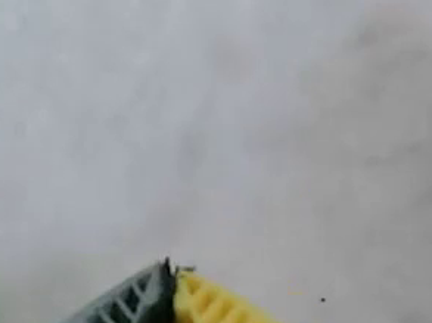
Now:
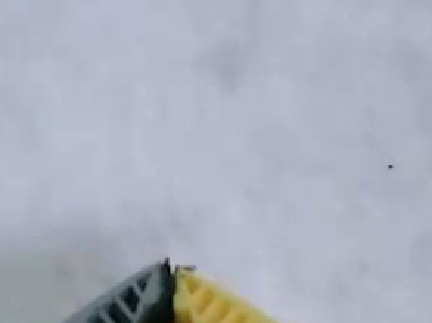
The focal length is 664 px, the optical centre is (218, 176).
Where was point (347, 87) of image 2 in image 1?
[275, 232]
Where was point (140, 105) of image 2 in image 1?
[96, 269]
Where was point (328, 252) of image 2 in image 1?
out of view
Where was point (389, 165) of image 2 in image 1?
[322, 297]
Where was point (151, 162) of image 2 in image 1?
hidden
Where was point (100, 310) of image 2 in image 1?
on the gripper
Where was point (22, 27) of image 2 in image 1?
out of view
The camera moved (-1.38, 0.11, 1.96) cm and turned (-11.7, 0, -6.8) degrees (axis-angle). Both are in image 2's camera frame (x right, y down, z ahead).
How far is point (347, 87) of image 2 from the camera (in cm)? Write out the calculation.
Match in image 1: (275, 232)
Lens distortion: small
With the camera's turn undone = (275, 232) rotated by (11.7, 0, 6.8) degrees = (276, 103)
Parallax in x = 276 − 347 = -71 px
Pixels from centre = 276 − 218 = 58 px
Depth = (focal length × move right − pixels from centre × move ahead) / parallax = (664 × (-1.38) − 58 × 1.96) / (-71) = (-916.32 − 113.68) / (-71) = -1030 / (-71) = 14.5 cm
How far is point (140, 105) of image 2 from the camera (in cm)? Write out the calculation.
Match in image 1: (96, 269)
Lens distortion: small
With the camera's turn undone = (96, 269) rotated by (11.7, 0, 6.8) degrees = (95, 118)
Parallax in x = 95 − 140 = -45 px
Pixels from centre = 95 − 218 = -123 px
Depth = (focal length × move right − pixels from centre × move ahead) / parallax = (664 × (-1.38) − (-123) × 1.96) / (-45) = (-916.32 − (-241.08)) / (-45) = -675.24 / (-45) = 15.0 cm
